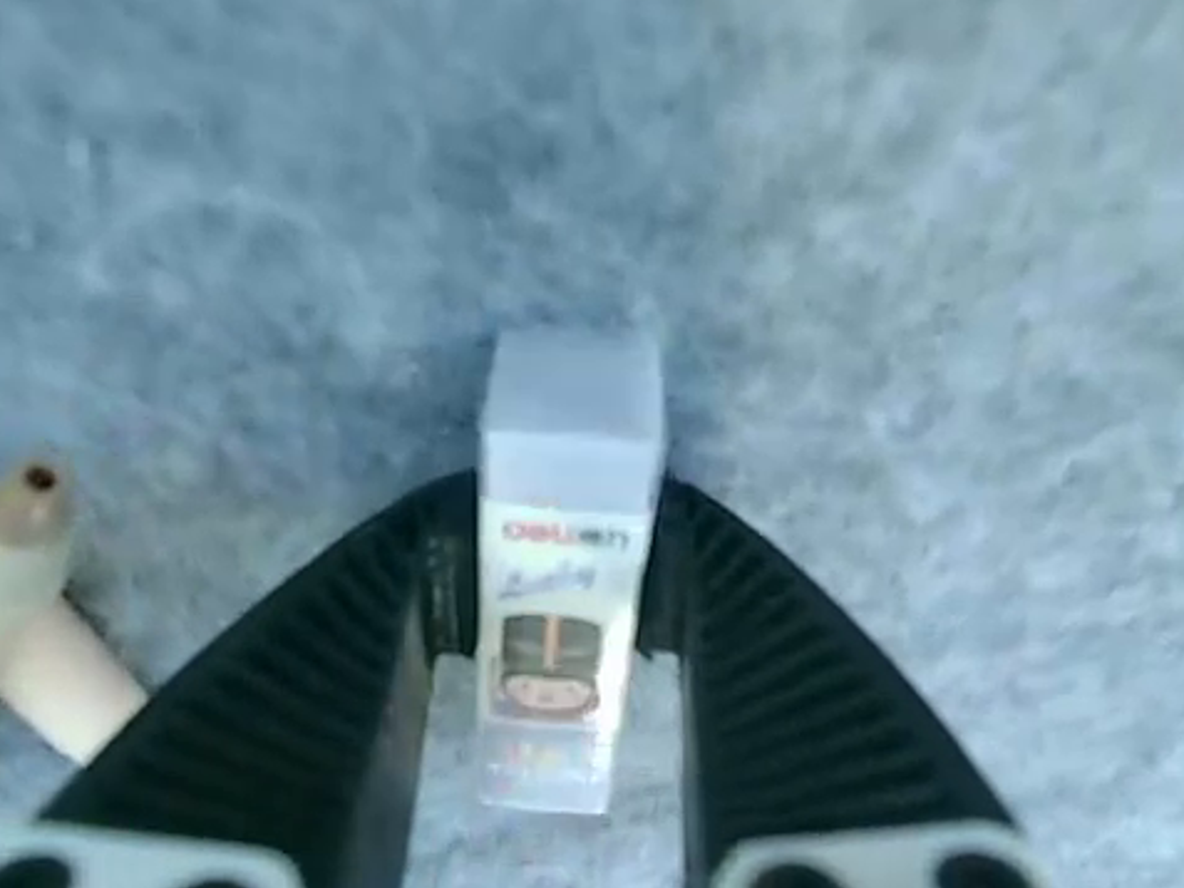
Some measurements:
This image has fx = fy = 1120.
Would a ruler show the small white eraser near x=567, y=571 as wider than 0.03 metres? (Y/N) N
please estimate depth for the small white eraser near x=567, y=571 The camera is 10.8 centimetres from the small white eraser near x=567, y=571.
